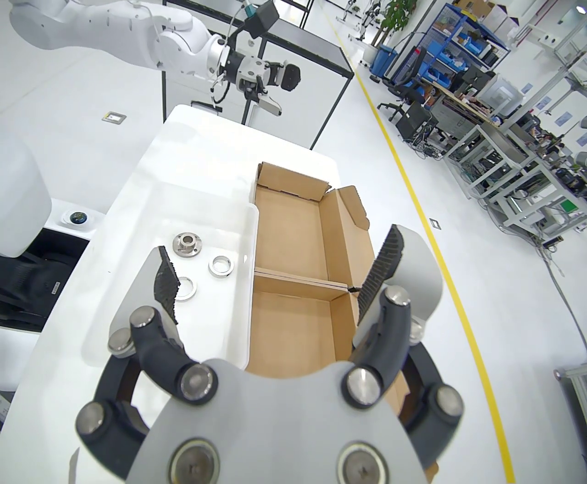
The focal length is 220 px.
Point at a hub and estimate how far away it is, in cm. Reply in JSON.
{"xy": [186, 243], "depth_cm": 45.3}
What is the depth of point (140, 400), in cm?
30.1
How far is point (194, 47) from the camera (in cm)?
41.4
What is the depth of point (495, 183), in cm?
305.7
